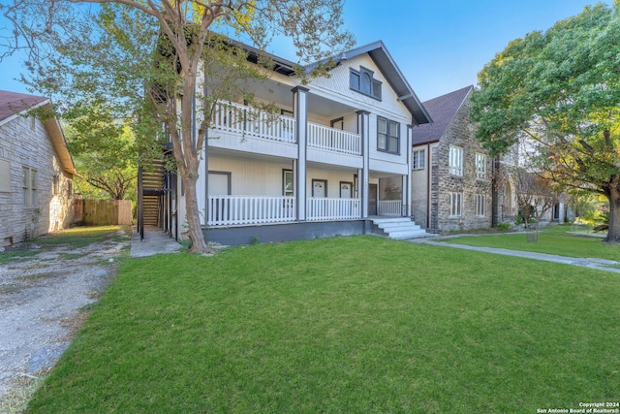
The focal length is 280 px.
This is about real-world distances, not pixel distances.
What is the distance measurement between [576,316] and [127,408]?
582 cm

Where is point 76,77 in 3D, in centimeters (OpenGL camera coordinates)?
(-629, 349, -760)

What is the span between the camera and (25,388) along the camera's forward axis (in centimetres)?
256

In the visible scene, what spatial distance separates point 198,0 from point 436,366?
8922mm

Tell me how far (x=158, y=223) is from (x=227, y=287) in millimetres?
16155

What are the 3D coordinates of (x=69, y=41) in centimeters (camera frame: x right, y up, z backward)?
(-642, 442, -754)

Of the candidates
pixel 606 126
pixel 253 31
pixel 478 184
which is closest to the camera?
pixel 253 31

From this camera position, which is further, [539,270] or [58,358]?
[539,270]

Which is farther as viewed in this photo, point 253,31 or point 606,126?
point 606,126

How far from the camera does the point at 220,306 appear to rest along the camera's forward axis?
4.34 metres

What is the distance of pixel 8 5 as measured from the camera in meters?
5.96

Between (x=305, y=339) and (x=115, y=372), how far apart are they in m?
1.97

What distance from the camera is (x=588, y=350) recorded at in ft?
10.8

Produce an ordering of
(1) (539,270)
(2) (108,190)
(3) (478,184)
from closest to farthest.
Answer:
(1) (539,270) < (3) (478,184) < (2) (108,190)

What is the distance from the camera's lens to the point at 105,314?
3.99 meters

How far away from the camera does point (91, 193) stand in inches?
1075

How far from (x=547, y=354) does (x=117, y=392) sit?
446cm

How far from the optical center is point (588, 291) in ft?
17.5

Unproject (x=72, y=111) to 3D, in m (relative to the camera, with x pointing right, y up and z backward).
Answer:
(-6.65, 2.65, -7.90)

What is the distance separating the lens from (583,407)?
2.43 m

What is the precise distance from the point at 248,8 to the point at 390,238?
9.82m

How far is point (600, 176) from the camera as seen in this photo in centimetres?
1258

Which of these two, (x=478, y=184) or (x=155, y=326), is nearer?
(x=155, y=326)
